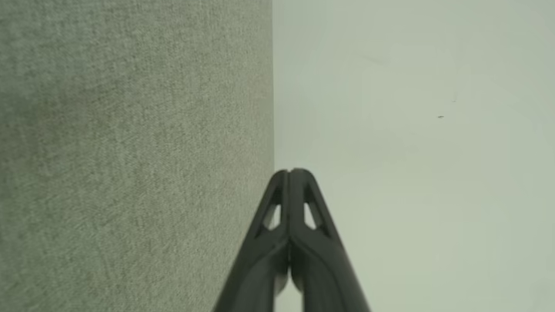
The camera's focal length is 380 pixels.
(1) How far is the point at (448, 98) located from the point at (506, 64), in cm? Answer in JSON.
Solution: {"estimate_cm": 6.6}
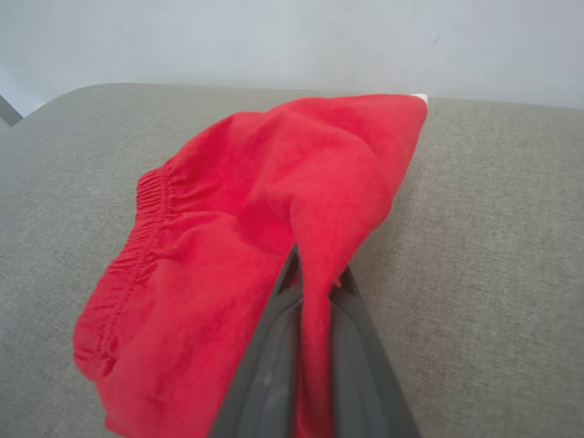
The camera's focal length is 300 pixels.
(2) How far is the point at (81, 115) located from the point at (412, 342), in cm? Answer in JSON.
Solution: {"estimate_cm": 46.3}
